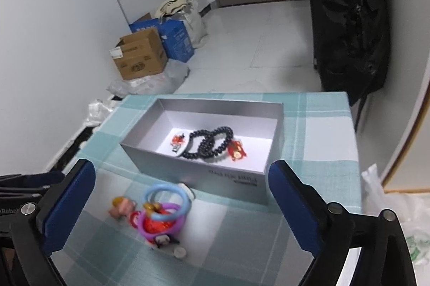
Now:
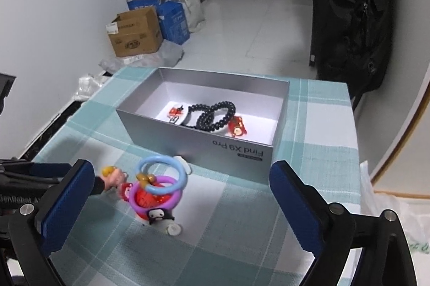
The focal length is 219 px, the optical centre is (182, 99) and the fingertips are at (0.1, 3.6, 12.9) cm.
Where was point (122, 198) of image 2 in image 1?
[131, 226]
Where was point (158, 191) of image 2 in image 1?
[164, 217]
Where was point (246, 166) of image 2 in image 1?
[244, 190]
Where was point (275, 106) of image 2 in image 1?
[271, 127]
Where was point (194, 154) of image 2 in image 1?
[196, 181]
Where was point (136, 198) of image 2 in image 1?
[144, 225]
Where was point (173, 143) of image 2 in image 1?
[176, 172]
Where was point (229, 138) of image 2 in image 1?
[225, 166]
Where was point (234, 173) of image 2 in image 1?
[235, 196]
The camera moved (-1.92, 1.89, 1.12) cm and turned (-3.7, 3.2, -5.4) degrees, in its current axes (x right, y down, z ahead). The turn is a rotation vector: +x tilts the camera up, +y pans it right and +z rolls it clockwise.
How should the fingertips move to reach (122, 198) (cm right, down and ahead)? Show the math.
In image 1: (131, 226)
Lens distortion: too large to triangulate
Depth ≈ 22.4 cm
Right of the camera ≈ -6.9 cm
Down from the camera ≈ 11.3 cm
Offset = (right, down, depth) - fingertips = (-6.9, 11.3, 22.4) - (0.1, 3.6, 12.9) = (-7.0, 7.7, 9.5) cm
Between the fingers? no
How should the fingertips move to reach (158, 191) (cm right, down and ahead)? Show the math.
In image 1: (164, 217)
Lens distortion: too large to triangulate
Depth ≈ 19.5 cm
Right of the camera ≈ -2.3 cm
Down from the camera ≈ 8.8 cm
Offset = (right, down, depth) - fingertips = (-2.3, 8.8, 19.5) - (0.1, 3.6, 12.9) = (-2.4, 5.2, 6.6) cm
Between the fingers? no
